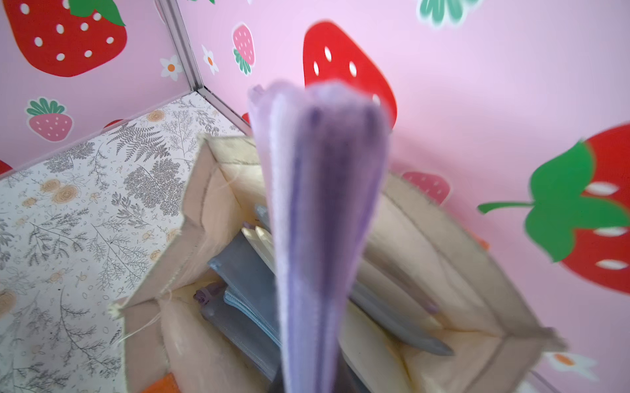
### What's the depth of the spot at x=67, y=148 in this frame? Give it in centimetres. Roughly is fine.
52 centimetres

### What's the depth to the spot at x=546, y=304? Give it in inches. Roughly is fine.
11 inches

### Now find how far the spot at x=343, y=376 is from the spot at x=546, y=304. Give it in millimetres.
371 millimetres

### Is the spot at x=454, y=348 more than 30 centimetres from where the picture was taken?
nope

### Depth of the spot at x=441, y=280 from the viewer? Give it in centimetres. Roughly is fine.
21 centimetres

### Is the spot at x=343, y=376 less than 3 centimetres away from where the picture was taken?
nope

